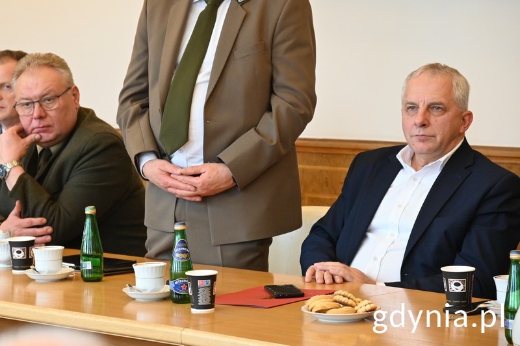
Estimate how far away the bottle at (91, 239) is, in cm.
610.2
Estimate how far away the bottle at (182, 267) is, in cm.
562.6
